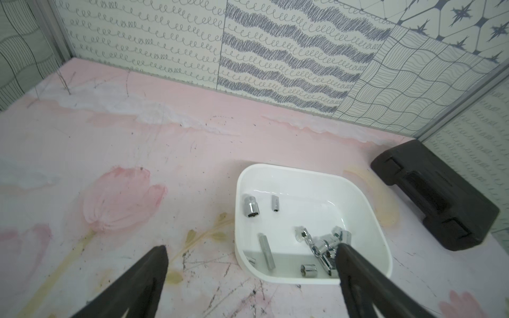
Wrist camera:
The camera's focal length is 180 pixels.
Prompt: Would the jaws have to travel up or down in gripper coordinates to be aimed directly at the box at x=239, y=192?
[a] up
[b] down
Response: [b]

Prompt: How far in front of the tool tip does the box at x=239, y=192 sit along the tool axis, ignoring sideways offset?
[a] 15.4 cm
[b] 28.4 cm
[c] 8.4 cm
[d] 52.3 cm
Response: [a]

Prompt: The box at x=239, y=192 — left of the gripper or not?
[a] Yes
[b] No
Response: [a]

